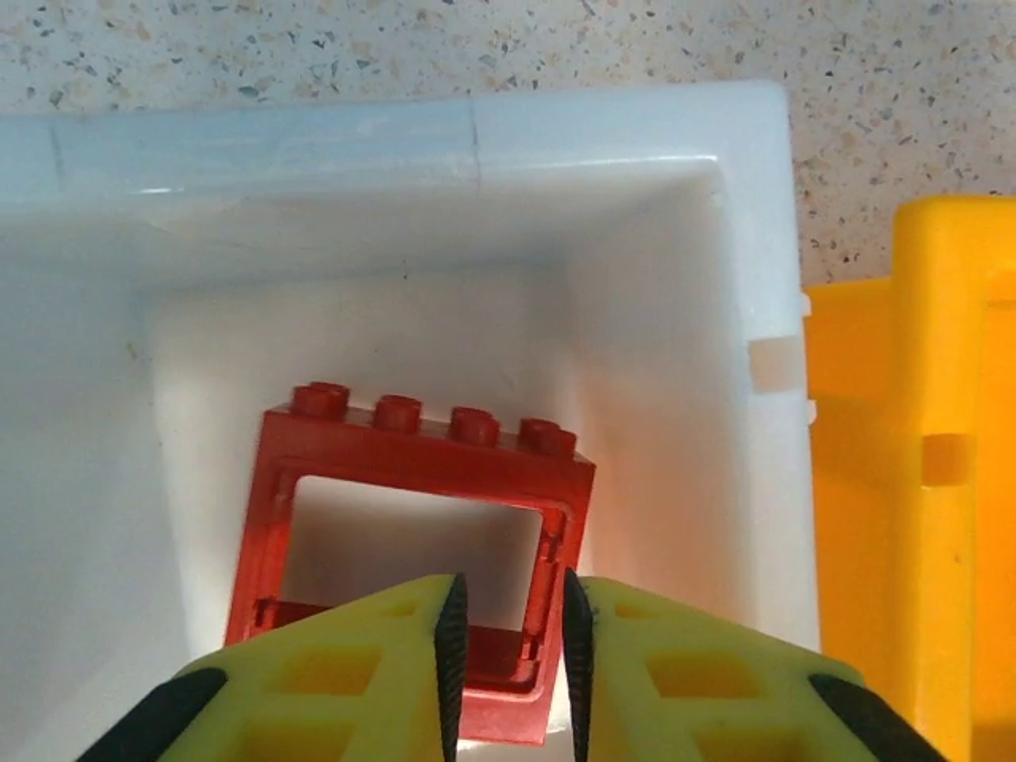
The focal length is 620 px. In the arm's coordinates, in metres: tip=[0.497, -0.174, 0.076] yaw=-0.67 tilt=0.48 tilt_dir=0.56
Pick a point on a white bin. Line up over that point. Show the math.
White bin: pixel (667, 318)
Where the gripper would land: (477, 516)
Offset right in the picture ≈ 0.021 m
Offset up in the picture ≈ 0.044 m
Picture right, in the arm's axes = (cos(yaw), sin(yaw)) = (cos(-0.67), sin(-0.67)) = (0.784, -0.621)
Picture up, in the arm's axes = (-sin(yaw), cos(yaw)) = (0.621, 0.784)
Move = offset right * picture right + offset up * picture up = 0.021 * (0.784, -0.621) + 0.044 * (0.621, 0.784) = (0.044, 0.021) m
Goal = tip + move = (0.497, -0.174) + (0.044, 0.021) = (0.541, -0.153) m
Length of the move = sqrt(0.044^2 + 0.021^2) = 0.049 m
Already lined up (within 0.02 m)? 0.049 >= 0.02, so no
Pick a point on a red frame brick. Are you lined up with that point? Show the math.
Red frame brick: pixel (421, 461)
Where the gripper would land: (477, 516)
Offset right in the picture ≈ -0.014 m
Offset up in the picture ≈ 0.018 m
Picture right, in the arm's axes = (cos(yaw), sin(yaw)) = (cos(-0.67), sin(-0.67)) = (0.784, -0.621)
Picture up, in the arm's axes = (-sin(yaw), cos(yaw)) = (0.621, 0.784)
Move = offset right * picture right + offset up * picture up = -0.014 * (0.784, -0.621) + 0.018 * (0.621, 0.784) = (0.000, 0.023) m
Goal = tip + move = (0.497, -0.174) + (0.000, 0.023) = (0.497, -0.151) m
Length of the move = sqrt(0.000^2 + 0.023^2) = 0.023 m
Lined up (within 0.02 m)? 0.023 >= 0.02, so no
